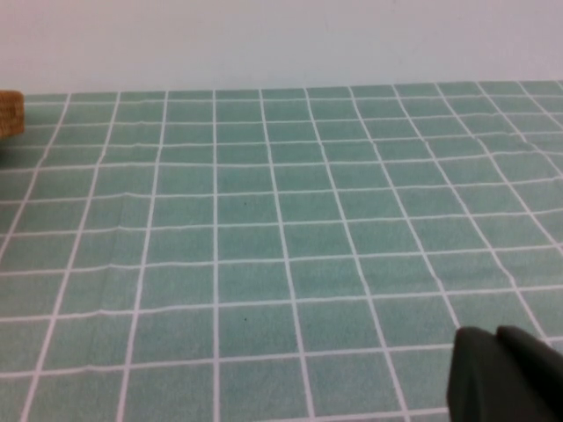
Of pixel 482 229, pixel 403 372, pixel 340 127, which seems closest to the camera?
pixel 403 372

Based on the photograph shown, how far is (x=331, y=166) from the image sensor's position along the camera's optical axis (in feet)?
1.506

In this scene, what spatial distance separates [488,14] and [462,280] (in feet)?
1.092

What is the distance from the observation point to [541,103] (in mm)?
569

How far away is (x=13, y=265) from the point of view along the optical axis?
351mm

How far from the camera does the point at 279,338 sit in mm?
311

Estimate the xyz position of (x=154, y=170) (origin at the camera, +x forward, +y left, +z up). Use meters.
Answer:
(0.443, 0.104, 0.044)

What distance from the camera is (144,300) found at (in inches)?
13.01

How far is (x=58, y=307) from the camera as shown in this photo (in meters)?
0.324

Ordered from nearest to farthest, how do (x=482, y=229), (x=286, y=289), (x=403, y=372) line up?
1. (x=403, y=372)
2. (x=286, y=289)
3. (x=482, y=229)

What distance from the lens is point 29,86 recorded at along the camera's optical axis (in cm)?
53.5

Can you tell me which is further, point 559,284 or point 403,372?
point 559,284

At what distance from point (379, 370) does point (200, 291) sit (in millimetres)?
120

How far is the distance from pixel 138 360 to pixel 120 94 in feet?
1.101

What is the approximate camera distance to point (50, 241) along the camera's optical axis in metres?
0.370

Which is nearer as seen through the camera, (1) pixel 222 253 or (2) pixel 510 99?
(1) pixel 222 253

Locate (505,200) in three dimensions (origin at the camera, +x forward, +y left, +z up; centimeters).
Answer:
(42.9, -18.0, 1.7)

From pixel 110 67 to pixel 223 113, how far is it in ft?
0.400

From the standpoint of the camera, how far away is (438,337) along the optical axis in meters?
0.318

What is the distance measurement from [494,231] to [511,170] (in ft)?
0.309

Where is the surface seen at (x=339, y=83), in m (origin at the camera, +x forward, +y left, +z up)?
(0.579, -0.065, 0.151)

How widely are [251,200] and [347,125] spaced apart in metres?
0.155

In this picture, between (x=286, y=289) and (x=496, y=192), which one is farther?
(x=496, y=192)
